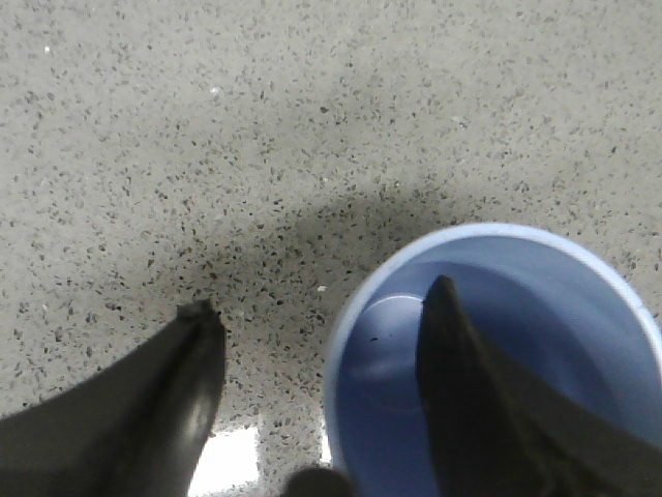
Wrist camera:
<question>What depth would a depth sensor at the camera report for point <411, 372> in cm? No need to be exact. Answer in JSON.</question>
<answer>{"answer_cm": 21}</answer>
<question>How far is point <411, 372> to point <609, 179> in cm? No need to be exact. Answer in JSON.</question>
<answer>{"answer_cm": 13}</answer>
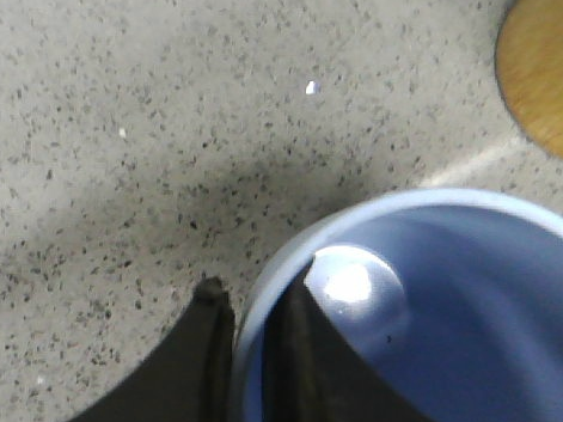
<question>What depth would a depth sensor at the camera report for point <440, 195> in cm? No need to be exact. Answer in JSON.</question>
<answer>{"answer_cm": 11}</answer>
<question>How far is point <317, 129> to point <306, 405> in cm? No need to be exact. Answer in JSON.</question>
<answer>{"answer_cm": 15}</answer>
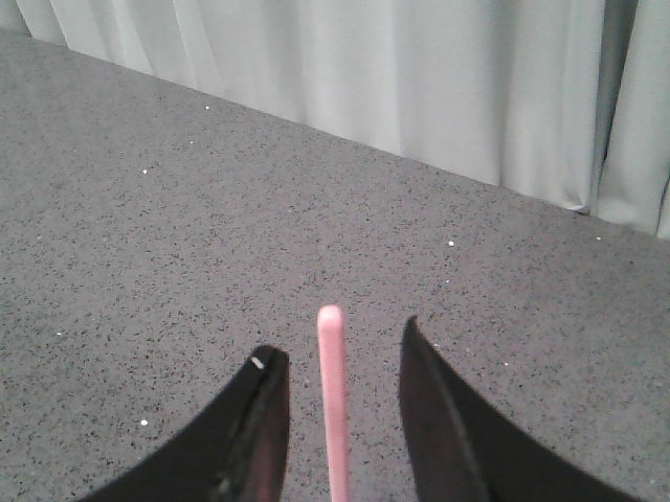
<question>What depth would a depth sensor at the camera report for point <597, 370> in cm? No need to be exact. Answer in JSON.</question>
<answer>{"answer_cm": 38}</answer>
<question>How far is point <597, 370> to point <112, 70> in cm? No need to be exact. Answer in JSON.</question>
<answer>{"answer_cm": 74}</answer>
